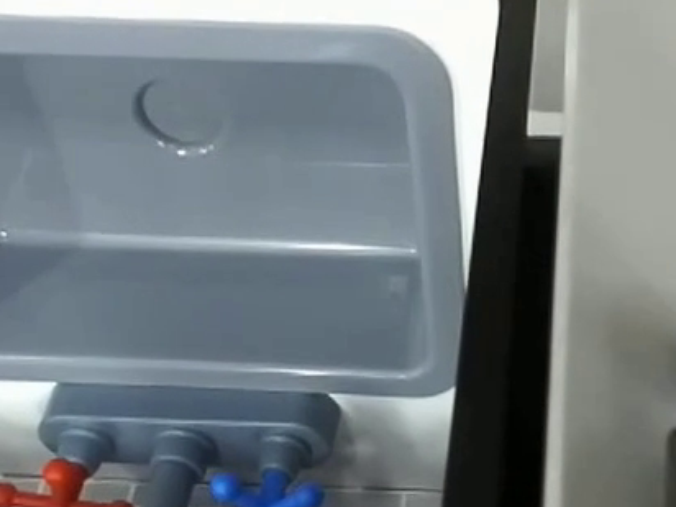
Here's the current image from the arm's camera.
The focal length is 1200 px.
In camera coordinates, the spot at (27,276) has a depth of 60 cm.
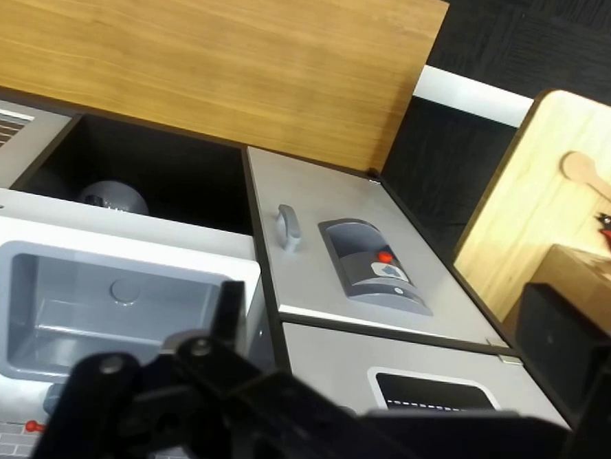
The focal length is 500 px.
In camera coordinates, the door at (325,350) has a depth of 48 cm.
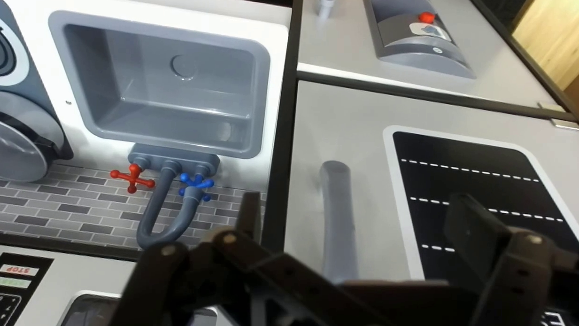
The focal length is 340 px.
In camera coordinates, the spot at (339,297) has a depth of 8 cm.
